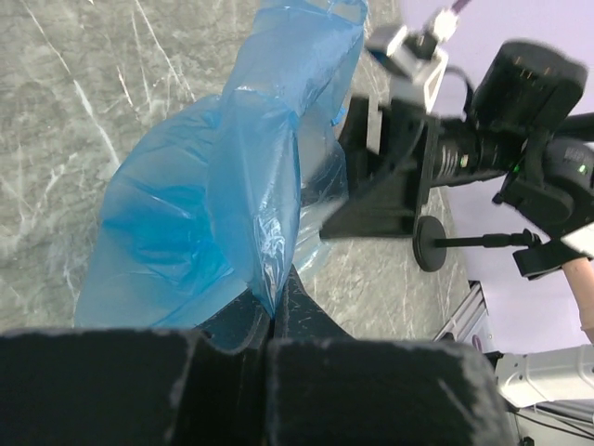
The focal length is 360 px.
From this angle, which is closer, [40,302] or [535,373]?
[40,302]

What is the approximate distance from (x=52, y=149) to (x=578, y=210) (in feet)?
1.467

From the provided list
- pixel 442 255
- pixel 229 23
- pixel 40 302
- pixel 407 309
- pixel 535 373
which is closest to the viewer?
pixel 40 302

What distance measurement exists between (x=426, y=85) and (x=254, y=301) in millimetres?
246

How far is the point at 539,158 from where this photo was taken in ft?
0.973

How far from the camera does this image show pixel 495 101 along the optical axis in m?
0.289

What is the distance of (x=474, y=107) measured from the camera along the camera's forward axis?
1.013ft

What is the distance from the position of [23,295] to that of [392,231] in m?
0.301

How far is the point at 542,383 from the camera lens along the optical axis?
504 mm

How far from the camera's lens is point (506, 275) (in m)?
0.812

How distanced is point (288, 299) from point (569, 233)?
32.8 cm

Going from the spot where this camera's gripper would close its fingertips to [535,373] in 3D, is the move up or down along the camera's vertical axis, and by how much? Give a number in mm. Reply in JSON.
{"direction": "down", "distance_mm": 193}

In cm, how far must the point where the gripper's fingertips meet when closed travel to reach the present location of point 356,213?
15.6

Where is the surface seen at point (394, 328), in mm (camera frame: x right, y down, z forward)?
(169, 176, 618)

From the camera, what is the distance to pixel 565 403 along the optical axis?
2.634 ft

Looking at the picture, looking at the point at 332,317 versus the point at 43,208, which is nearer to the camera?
the point at 43,208

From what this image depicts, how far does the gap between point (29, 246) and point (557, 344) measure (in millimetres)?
966

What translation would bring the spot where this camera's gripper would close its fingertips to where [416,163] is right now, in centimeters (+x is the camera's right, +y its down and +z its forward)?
(9.8, -6.5, 12.8)

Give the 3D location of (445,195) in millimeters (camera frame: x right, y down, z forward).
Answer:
(327, -65, 789)

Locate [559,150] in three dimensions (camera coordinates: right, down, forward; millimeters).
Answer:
(225, -64, 306)

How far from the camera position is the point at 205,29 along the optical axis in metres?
0.415

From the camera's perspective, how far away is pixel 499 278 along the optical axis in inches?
32.53

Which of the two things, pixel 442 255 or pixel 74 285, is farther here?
pixel 442 255

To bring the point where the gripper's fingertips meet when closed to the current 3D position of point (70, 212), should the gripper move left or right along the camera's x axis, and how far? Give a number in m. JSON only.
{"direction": "left", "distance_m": 0.189}

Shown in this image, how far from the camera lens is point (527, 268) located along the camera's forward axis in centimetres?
55.6

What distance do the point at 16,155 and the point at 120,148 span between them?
0.266 ft

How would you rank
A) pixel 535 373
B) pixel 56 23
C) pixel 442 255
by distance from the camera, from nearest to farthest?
1. pixel 56 23
2. pixel 535 373
3. pixel 442 255
